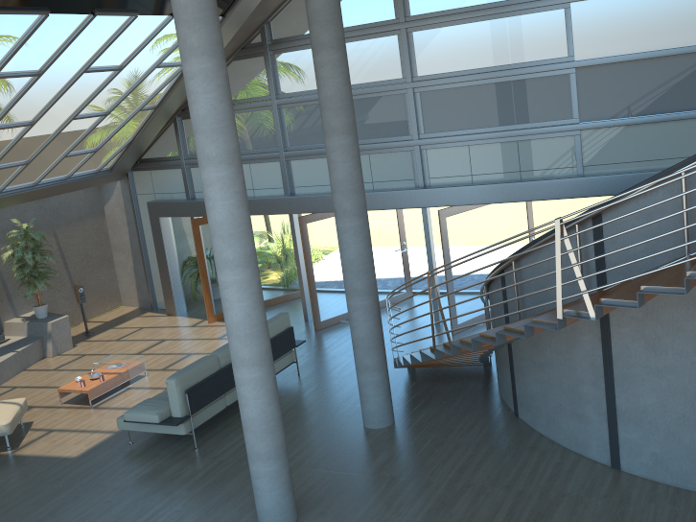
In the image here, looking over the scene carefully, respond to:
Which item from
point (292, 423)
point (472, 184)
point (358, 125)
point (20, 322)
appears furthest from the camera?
point (20, 322)

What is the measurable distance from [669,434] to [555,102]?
5.95 meters

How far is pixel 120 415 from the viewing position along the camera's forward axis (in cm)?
1168

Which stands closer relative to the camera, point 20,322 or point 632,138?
point 632,138

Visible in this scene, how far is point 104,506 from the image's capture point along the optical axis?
29.7 feet

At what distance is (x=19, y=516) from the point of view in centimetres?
908

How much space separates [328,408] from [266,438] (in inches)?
122

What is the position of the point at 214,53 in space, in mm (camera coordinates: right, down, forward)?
(-1131, -1756, 7203)

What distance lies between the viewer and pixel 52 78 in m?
11.3

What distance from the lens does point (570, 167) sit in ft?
40.5

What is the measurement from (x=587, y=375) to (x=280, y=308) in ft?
28.6

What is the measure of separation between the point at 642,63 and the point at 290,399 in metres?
6.68

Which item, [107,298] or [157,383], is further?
[107,298]

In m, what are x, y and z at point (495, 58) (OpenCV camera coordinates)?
(2.16, -2.97, 12.41)

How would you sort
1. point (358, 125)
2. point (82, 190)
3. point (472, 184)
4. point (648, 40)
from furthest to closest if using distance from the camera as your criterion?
point (82, 190)
point (358, 125)
point (472, 184)
point (648, 40)

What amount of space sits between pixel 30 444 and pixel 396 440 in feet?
16.0

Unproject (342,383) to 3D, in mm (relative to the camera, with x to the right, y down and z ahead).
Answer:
(-71, 1685, 11738)

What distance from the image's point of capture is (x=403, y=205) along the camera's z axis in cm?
1331

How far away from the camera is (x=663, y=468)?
7846mm

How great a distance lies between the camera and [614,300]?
6466 mm

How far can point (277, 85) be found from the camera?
46.8 ft

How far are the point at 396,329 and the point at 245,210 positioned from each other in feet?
22.2

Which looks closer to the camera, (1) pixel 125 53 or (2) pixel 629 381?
(2) pixel 629 381
